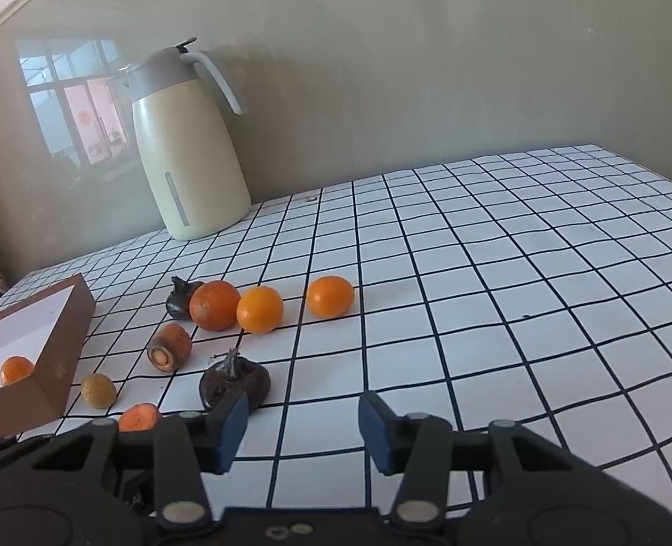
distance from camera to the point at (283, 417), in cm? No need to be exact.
21 cm

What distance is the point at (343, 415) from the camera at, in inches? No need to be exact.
8 in

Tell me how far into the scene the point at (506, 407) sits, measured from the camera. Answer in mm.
183 mm

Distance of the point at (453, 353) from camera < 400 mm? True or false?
true

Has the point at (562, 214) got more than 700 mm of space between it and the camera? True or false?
false

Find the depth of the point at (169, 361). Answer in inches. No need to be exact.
10 in

